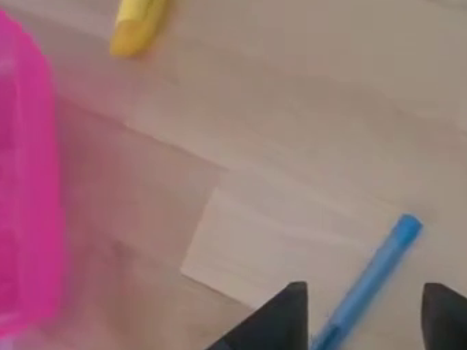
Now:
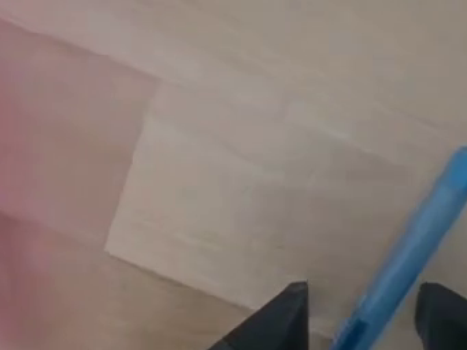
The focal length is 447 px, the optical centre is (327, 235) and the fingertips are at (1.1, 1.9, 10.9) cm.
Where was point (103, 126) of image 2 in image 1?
[192, 197]
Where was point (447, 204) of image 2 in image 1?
[394, 248]
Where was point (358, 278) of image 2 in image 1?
[336, 296]
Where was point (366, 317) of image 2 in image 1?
[339, 324]
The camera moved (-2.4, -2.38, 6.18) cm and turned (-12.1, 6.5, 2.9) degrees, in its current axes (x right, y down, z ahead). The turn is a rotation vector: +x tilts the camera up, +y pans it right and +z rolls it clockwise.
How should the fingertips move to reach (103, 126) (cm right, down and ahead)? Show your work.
Same point in image 1: (192, 197)
Lens distortion: small
Corrected for the turn = (192, 197) rotated by (12.1, -6.5, -2.9) degrees = (123, 104)
Disparity in y = 104 − 126 = -22 px
Pixels from centre = 104 − 235 = -131 px
Depth = (focal length × move down − pixels from centre × move ahead) ÷ disparity = (447 × (-2.38) − (-131) × 6.18) ÷ (-22) = (-1063.86 − (-809.58)) ÷ (-22) = -254.28 ÷ (-22) = 11.6 cm
Right of the camera = (x − centre x) × depth ÷ focal length = (103 − 327) × 11.6 ÷ 447 = -5.8 cm
Down from the camera = (y − centre y) × depth ÷ focal length = (126 − 235) × 11.6 ÷ 447 = -2.8 cm
Offset = (right, down, depth) − fingertips = (-5.8, -2.8, 11.6) − (1.1, 1.9, 10.9) = (-6.9, -4.7, 0.7) cm
Between the fingers? no
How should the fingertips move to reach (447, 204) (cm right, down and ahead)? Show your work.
Same point in image 1: (394, 248)
Lens distortion: small
Corrected for the turn = (394, 248) rotated by (12.1, -6.5, -2.9) degrees = (341, 151)
Disparity in x = 341 − 447 = -106 px
Pixels from centre = 341 − 327 = 14 px
Depth = (focal length × move right − pixels from centre × move ahead) ÷ disparity = (447 × (-2.4) − 14 × 6.18) ÷ (-106) = (-1072.8 − 86.52) ÷ (-106) = -1159.32 ÷ (-106) = 10.9 cm
Right of the camera = (x − centre x) × depth ÷ focal length = (447 − 327) × 10.9 ÷ 447 = 2.9 cm
Down from the camera = (y − centre y) × depth ÷ focal length = (204 − 235) × 10.9 ÷ 447 = -0.8 cm
Offset = (right, down, depth) − fingertips = (2.9, -0.8, 10.9) − (1.1, 1.9, 10.9) = (1.8, -2.7, 0.0) cm
Between the fingers? no
